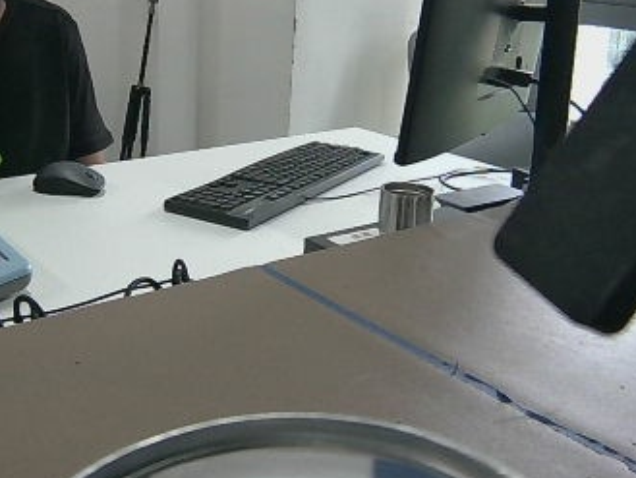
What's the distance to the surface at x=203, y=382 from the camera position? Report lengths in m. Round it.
0.6 metres.
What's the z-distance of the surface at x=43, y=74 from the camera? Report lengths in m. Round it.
1.4 metres.
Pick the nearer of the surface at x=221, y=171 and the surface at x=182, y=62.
The surface at x=221, y=171.
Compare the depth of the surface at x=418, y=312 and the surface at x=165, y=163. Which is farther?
The surface at x=165, y=163.
